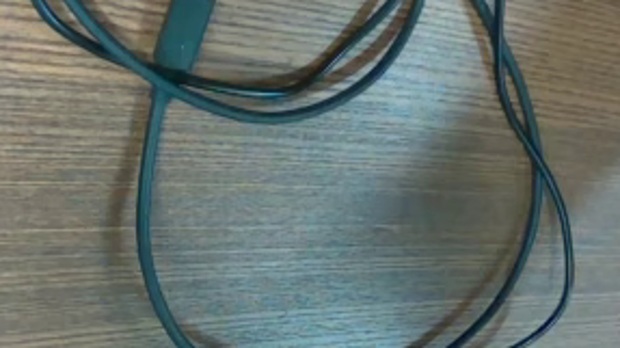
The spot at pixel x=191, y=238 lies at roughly 23.2 cm from the camera.
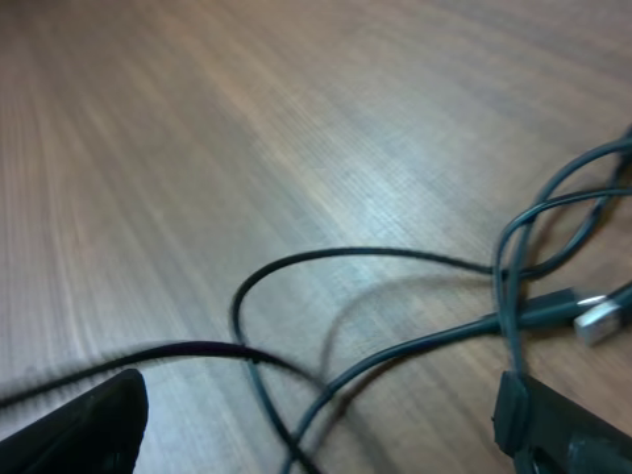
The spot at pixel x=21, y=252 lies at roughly 29.2 cm from the camera.
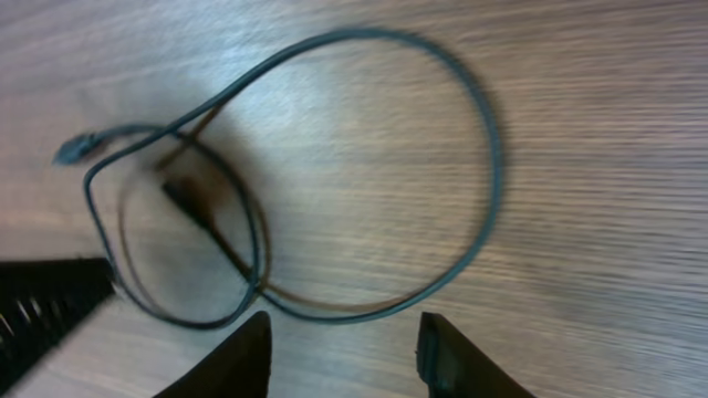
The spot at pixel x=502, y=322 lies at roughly 17.0 cm from the camera.
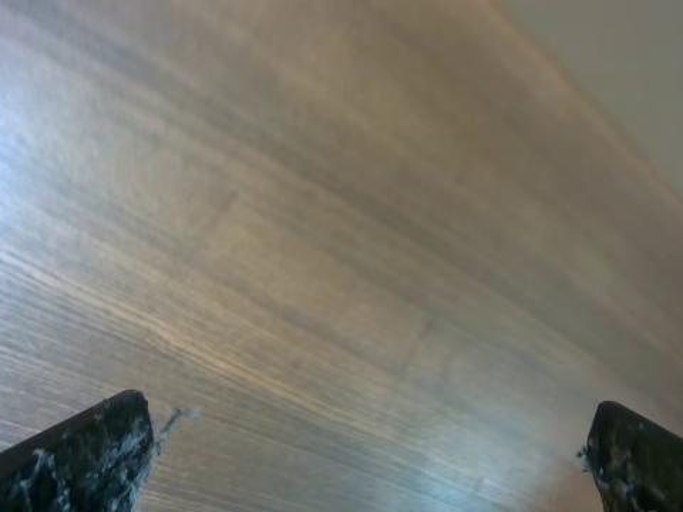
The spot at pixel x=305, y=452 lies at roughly 29.3 cm from the camera.
